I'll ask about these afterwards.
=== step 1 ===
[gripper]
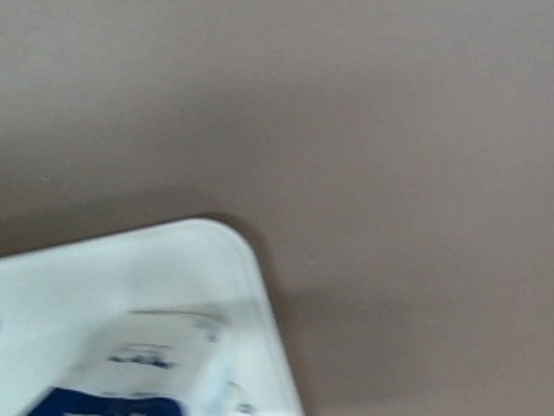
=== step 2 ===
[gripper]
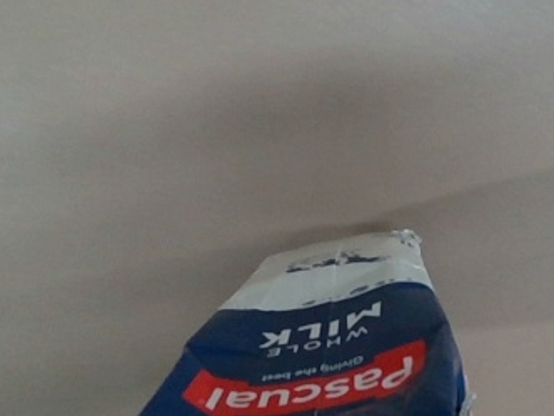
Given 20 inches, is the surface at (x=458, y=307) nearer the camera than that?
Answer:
yes
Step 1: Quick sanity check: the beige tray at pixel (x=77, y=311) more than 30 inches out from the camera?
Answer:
no
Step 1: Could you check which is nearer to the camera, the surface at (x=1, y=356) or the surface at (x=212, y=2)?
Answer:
The surface at (x=212, y=2) is in front.
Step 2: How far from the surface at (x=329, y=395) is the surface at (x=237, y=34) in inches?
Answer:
About 9.6 inches apart.
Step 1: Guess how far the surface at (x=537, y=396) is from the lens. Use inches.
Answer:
Its depth is about 16.1 inches.
